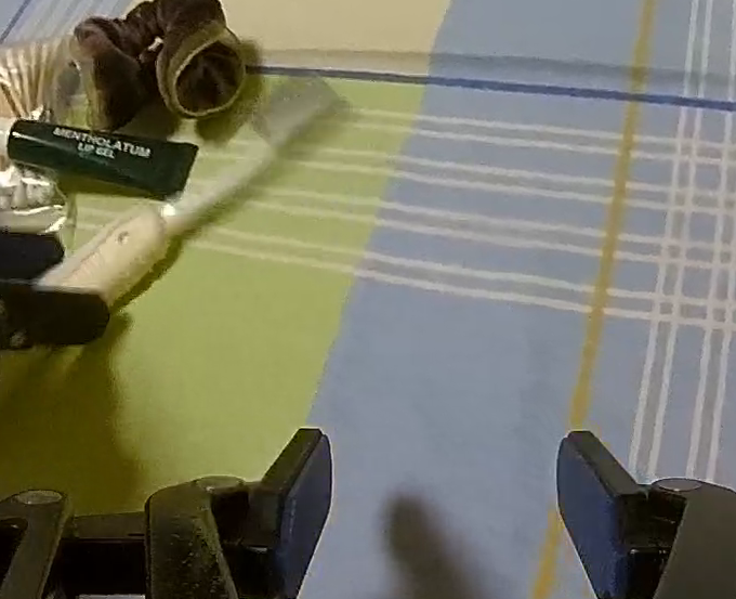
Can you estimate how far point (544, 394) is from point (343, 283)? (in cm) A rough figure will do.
7 cm.
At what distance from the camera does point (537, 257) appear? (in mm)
219 mm.
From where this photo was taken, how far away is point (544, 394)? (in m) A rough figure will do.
0.20 m.
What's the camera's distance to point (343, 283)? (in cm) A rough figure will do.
23 cm.
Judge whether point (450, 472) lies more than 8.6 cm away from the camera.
Yes.
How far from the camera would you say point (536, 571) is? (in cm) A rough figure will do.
18 cm.
